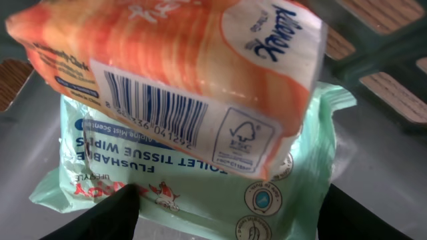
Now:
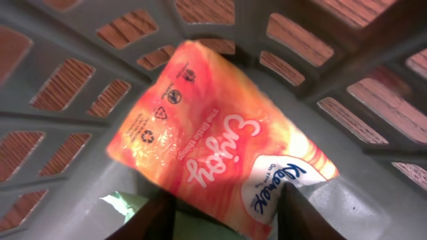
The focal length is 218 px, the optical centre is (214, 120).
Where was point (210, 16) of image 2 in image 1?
out of view
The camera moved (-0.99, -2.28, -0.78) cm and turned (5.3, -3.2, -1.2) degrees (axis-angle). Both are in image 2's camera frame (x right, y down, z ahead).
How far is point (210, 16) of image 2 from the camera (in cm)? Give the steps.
Match in image 1: out of view, so can't triangulate
Depth by eye ≈ 12.1 cm
